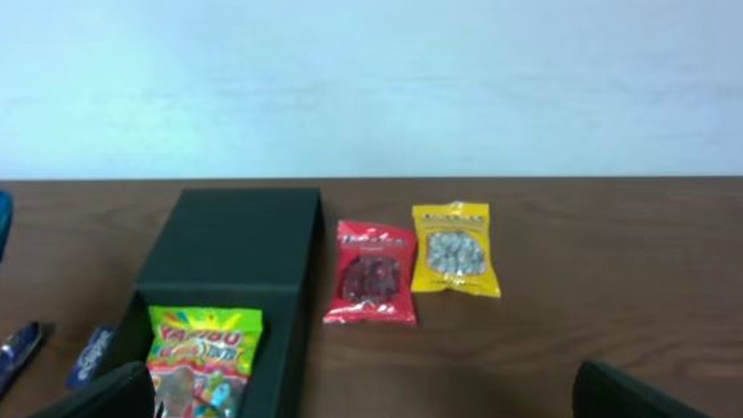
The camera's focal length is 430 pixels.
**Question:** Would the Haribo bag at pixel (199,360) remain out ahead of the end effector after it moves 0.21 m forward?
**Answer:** Yes

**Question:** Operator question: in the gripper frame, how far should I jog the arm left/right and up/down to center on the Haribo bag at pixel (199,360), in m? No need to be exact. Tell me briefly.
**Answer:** Go 0.18 m left and 0.26 m down.

